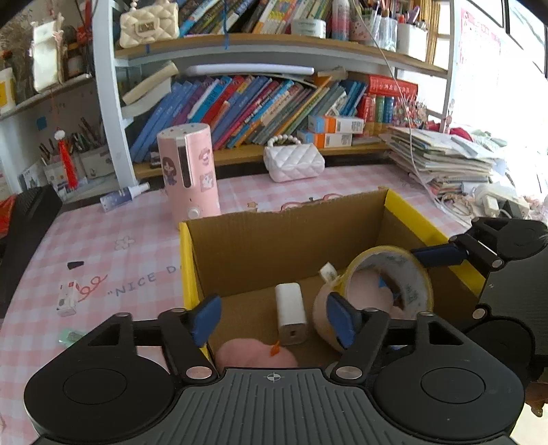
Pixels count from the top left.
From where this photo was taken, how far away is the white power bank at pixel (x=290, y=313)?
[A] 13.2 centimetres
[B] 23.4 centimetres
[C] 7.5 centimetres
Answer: B
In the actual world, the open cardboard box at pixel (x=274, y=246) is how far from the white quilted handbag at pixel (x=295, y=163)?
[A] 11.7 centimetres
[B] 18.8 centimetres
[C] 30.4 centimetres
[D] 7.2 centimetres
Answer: C
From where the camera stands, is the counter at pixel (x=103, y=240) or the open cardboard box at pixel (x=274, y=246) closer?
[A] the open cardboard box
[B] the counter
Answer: A
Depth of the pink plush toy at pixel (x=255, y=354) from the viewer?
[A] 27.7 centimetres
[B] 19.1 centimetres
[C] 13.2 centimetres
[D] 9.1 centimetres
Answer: B
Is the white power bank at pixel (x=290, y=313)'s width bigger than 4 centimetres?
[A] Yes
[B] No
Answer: B
